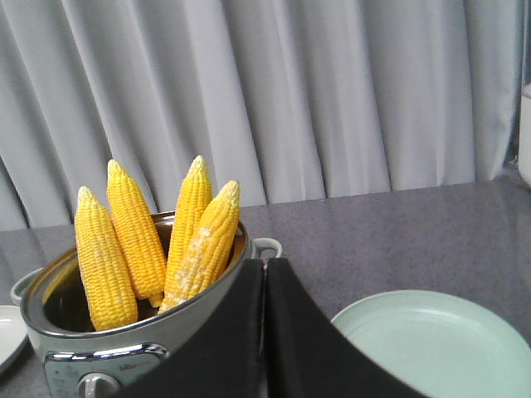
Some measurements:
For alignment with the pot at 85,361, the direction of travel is left.
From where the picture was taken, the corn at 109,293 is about 45 cm away.
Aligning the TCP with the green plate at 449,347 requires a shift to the right.
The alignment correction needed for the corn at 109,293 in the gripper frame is 16 cm to the left and 20 cm down.
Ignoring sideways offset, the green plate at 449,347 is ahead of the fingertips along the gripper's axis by 23 cm.
